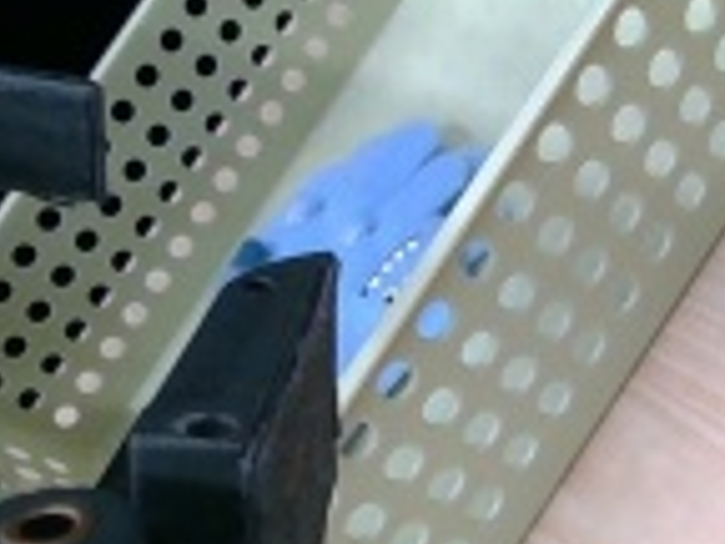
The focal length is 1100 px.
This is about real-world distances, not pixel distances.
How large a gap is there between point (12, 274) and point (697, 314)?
0.778ft

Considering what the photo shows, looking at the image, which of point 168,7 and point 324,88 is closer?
point 168,7

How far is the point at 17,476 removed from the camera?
1.247ft

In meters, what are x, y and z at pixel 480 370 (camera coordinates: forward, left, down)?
(0.241, -0.027, 0.022)

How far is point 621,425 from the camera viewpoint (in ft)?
0.888

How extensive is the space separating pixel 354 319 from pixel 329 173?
3.07 inches

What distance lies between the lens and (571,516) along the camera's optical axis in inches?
10.61

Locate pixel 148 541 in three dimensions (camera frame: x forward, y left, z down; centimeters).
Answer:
(7.1, 1.3, 1.7)

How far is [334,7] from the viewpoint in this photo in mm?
414

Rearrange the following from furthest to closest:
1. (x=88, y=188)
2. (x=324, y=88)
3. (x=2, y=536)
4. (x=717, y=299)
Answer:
(x=324, y=88) > (x=717, y=299) > (x=88, y=188) > (x=2, y=536)

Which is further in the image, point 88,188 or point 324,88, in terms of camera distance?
point 324,88

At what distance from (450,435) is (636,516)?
0.052 meters

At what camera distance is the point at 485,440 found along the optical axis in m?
0.252

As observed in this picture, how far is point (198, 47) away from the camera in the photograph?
396mm

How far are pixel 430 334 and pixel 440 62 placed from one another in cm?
18.5

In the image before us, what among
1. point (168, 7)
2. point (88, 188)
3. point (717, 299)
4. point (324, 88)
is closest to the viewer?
point (88, 188)

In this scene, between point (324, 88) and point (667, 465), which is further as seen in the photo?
point (324, 88)

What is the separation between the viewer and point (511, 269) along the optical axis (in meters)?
0.235

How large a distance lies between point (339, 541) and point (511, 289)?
6.6 centimetres

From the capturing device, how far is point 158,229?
1.359 ft

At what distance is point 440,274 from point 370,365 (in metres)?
0.023

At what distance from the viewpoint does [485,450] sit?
9.91 inches

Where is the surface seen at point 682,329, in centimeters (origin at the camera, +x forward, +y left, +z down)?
(27.1, -8.1, 1.5)
